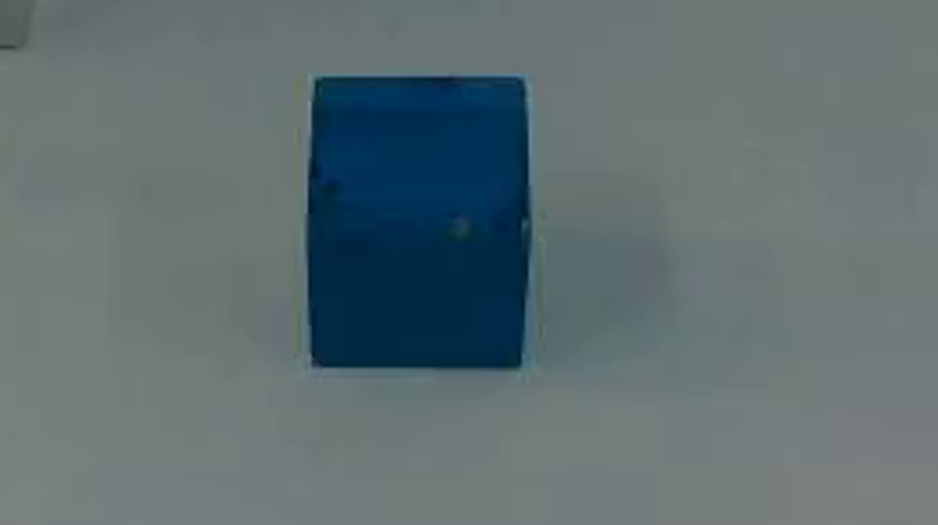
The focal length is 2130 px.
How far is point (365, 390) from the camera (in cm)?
50.7
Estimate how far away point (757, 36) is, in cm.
58.1
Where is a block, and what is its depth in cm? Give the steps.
Pixel: (421, 218)
Edge pixels: (418, 78), (418, 369)
Size in pixels = 369 - 78 = 291 px
Real size: about 6.9 cm
Depth = focal length * real size / size in pixels = 2130 * 6.9 / 291 = 50.5 cm
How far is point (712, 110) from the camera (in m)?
0.56
